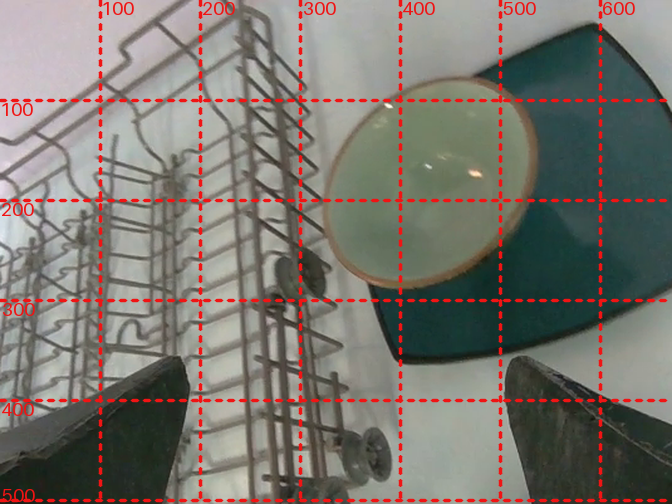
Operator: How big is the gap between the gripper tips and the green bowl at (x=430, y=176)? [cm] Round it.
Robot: 20
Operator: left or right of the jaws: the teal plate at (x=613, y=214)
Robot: right
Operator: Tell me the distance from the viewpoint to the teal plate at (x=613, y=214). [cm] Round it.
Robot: 28
